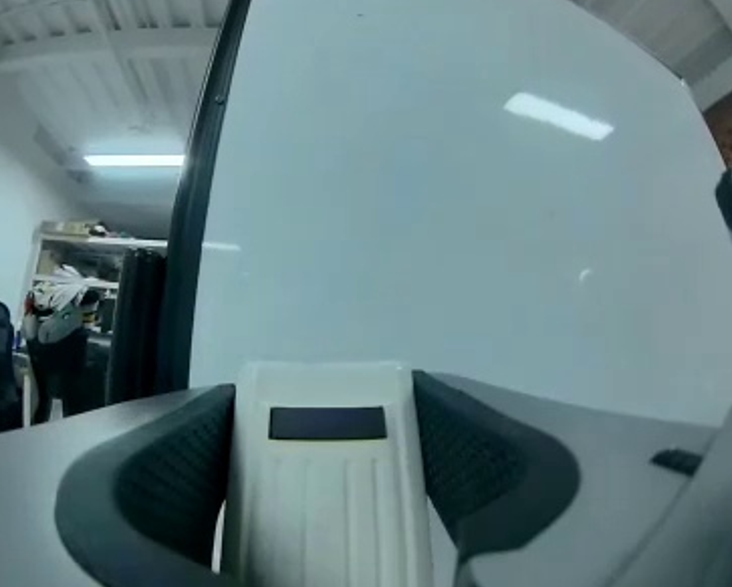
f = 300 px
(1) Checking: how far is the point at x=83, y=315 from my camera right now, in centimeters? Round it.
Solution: 111 centimeters from the camera.
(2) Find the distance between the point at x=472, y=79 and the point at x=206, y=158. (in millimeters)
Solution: Around 236 millimeters, point to point.
